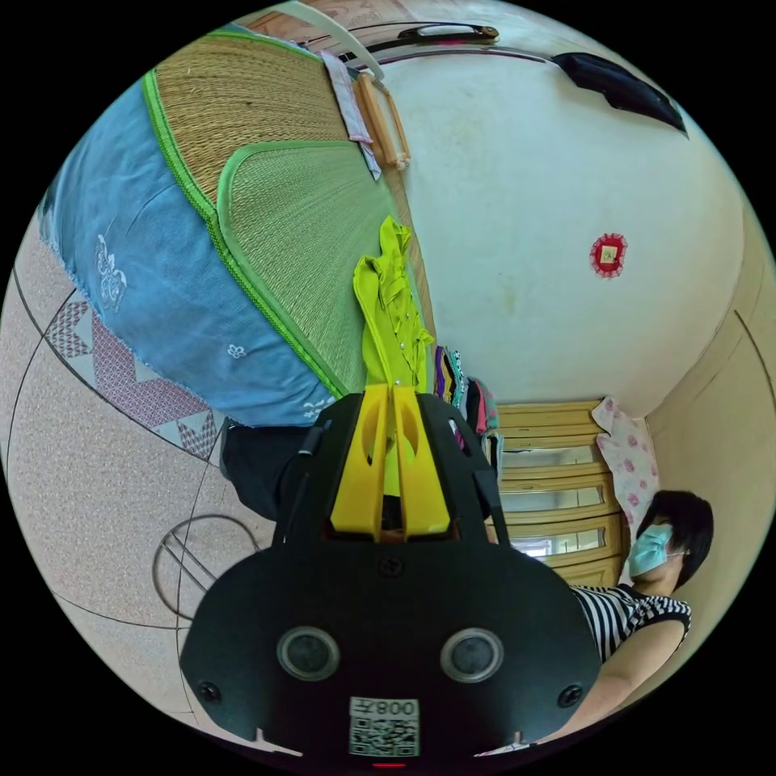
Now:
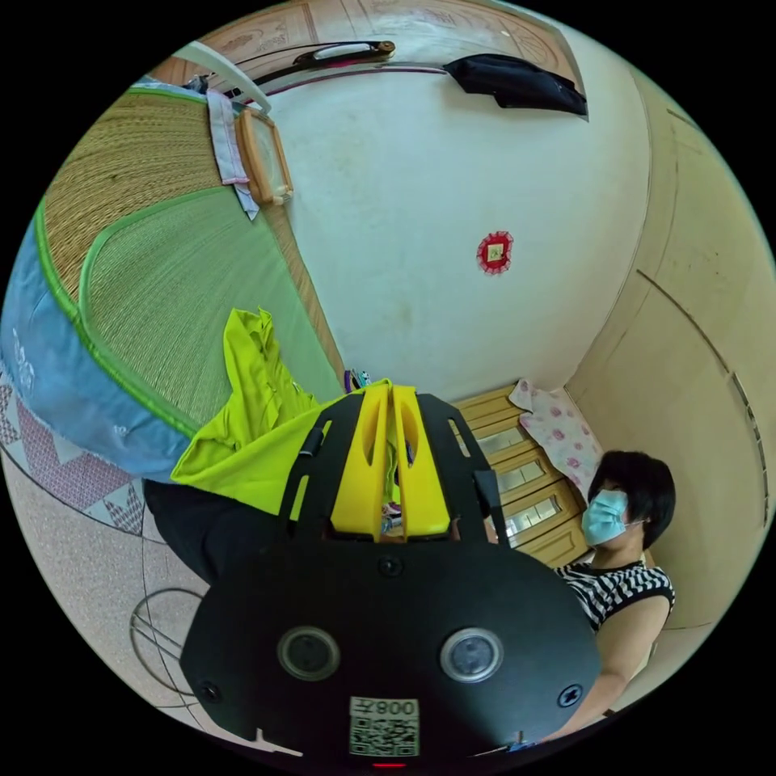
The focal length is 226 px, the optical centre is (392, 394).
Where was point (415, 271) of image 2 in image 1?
[526, 258]
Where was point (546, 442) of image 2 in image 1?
[616, 469]
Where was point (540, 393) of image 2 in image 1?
[622, 416]
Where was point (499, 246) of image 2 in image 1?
[613, 250]
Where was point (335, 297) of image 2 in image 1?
[442, 270]
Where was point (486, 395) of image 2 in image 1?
[569, 404]
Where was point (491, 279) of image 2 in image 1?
[601, 282]
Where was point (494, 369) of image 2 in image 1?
[583, 379]
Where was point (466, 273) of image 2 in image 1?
[577, 270]
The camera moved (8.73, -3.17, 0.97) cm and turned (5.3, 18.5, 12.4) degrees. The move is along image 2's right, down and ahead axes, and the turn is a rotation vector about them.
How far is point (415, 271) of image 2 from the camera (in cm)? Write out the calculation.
Same point in image 1: (526, 258)
Lens distortion: too large to triangulate
Depth ≈ 128.0 cm
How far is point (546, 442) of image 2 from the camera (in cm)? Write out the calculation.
Same point in image 1: (616, 469)
Lens distortion: too large to triangulate
Depth ≈ 196.0 cm
